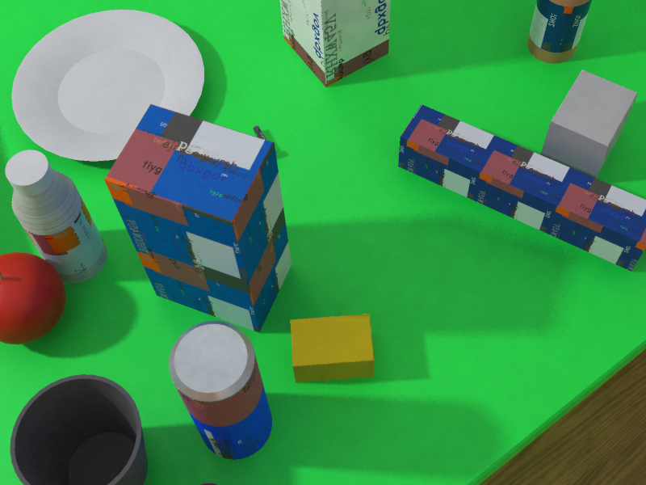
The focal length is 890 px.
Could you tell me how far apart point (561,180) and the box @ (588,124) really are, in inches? 2.1
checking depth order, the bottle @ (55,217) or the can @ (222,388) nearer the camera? can
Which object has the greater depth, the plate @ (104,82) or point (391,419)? plate @ (104,82)
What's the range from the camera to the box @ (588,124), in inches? 28.2
